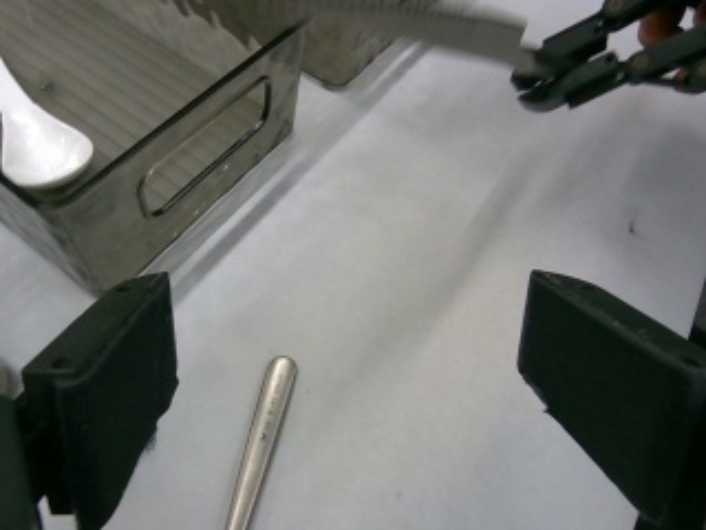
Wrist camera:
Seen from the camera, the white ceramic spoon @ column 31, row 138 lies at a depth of 22.8 cm.
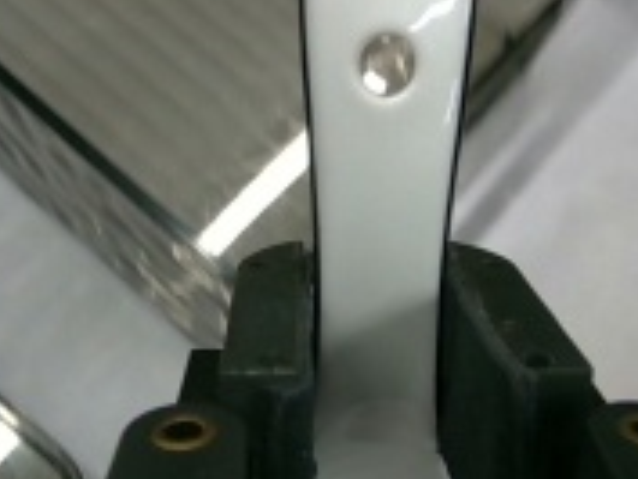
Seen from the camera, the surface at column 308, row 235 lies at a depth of 22.7 cm.
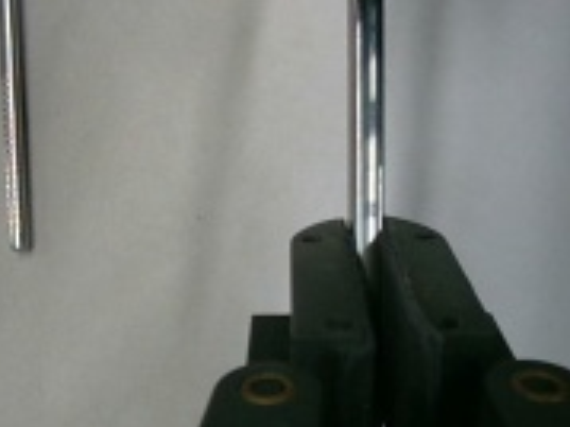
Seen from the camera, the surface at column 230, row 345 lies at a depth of 14.9 cm.
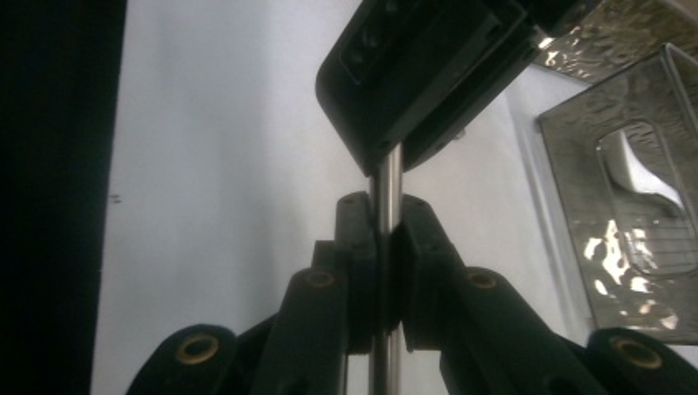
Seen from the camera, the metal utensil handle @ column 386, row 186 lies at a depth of 7.7 cm.
